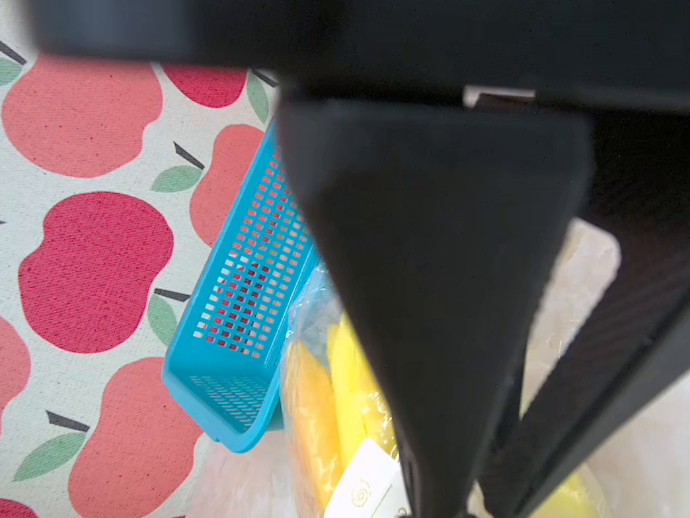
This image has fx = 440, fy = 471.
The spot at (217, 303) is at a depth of 57.0 cm.
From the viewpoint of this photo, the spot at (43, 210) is 58.9 cm away.
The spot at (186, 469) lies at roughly 63.2 cm from the camera.
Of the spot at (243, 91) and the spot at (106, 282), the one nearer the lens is the spot at (106, 282).
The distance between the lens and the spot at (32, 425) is 56.1 cm.
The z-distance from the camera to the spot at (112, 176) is 62.9 cm.
